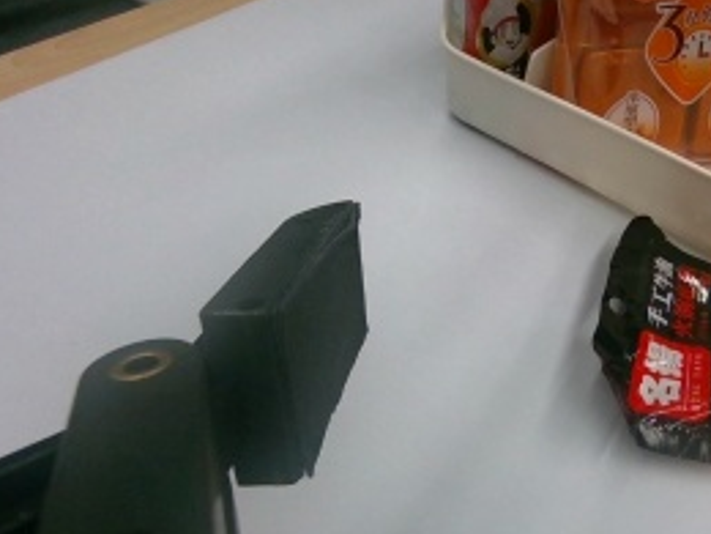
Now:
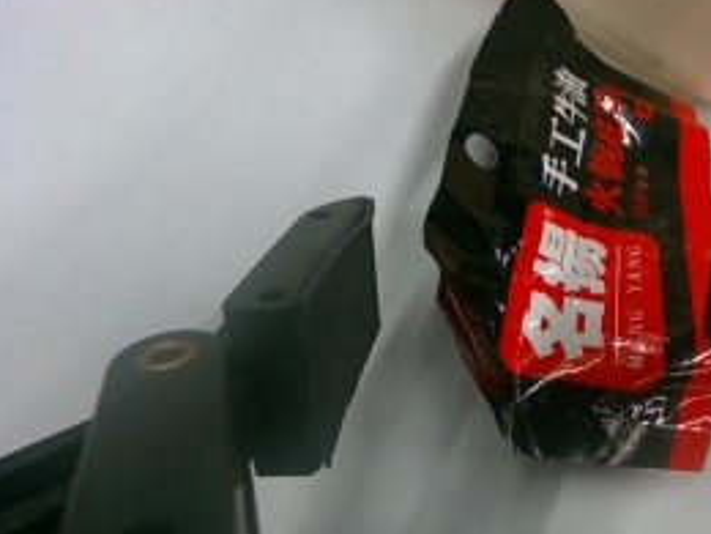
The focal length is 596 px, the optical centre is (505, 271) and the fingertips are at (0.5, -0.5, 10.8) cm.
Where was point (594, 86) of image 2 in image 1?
[677, 266]
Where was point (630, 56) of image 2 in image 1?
[701, 248]
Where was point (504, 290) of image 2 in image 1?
[629, 373]
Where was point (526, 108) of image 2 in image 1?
[638, 281]
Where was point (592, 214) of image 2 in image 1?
[675, 337]
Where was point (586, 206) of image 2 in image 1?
[672, 333]
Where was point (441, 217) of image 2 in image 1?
[600, 338]
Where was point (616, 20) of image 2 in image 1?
[690, 229]
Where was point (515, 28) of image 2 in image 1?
[633, 239]
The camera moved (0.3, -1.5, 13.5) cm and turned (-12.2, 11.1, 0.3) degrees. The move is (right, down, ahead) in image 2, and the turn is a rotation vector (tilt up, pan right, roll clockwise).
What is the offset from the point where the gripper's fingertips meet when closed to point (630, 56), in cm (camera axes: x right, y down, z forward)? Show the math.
In image 1: (701, 248)
Lens distortion: small
With the camera's turn undone = (701, 248) rotated by (12.2, -11.1, -0.3) degrees = (582, 121)
Shift in y = 121 - 56 = 65 px
Pixels from centre = 121 - 271 = -150 px
Depth = (focal length × move down - pixels from centre × move ahead) / shift = (596 × (-1.5) - (-150) × 13.5) / 65 = (-894 - (-2025)) / 65 = 1131 / 65 = 17.4 cm
Right of the camera = (x - centre x) × depth / focal length = (630 - 505) × 17.4 / 596 = 3.6 cm
Down from the camera = (y - centre y) × depth / focal length = (56 - 271) × 17.4 / 596 = -6.3 cm
From the fingertips = (right, down, depth) - fingertips = (3.6, -6.3, 17.4) - (0.5, -0.5, 10.8) = (3.1, -5.8, 6.6) cm
Is that point where the fingertips would close? no
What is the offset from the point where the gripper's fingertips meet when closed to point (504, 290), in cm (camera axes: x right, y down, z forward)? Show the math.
In image 1: (629, 373)
Lens distortion: small
With the camera's turn undone = (629, 373) rotated by (12.2, -11.1, -0.3) degrees = (511, 244)
Shift in y = 244 - 290 = -46 px
Pixels from centre = 244 - 271 = -27 px
Depth = (focal length × move down - pixels from centre × move ahead) / shift = (596 × (-1.5) - (-27) × 13.5) / (-46) = (-894 - (-364.5)) / (-46) = -529.5 / (-46) = 11.5 cm
Right of the camera = (x - centre x) × depth / focal length = (504 - 505) × 11.5 / 596 = 0.0 cm
Down from the camera = (y - centre y) × depth / focal length = (290 - 271) × 11.5 / 596 = 0.4 cm
From the fingertips = (right, down, depth) - fingertips = (0.0, 0.4, 11.5) - (0.5, -0.5, 10.8) = (-0.5, 0.9, 0.7) cm
Is that point where the fingertips would close? maybe
